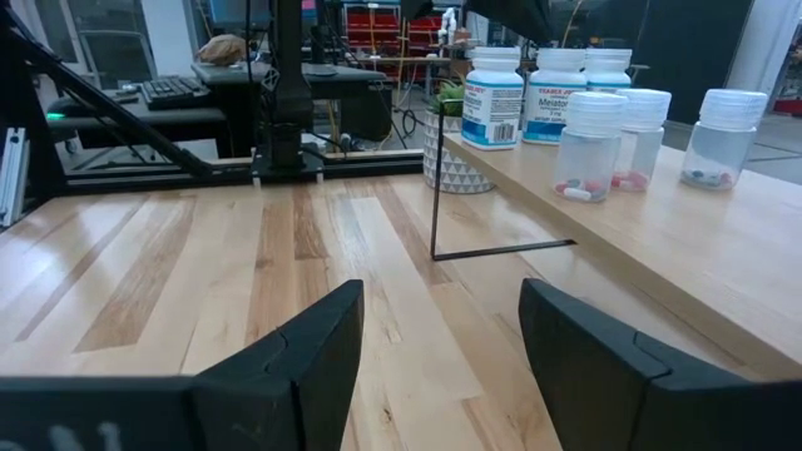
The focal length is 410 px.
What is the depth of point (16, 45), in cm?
57.1
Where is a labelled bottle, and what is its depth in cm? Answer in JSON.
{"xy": [494, 83], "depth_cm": 33.5}
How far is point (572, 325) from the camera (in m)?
0.078
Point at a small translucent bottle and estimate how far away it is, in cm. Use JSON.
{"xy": [592, 132], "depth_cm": 23.5}
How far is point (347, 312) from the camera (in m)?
0.086
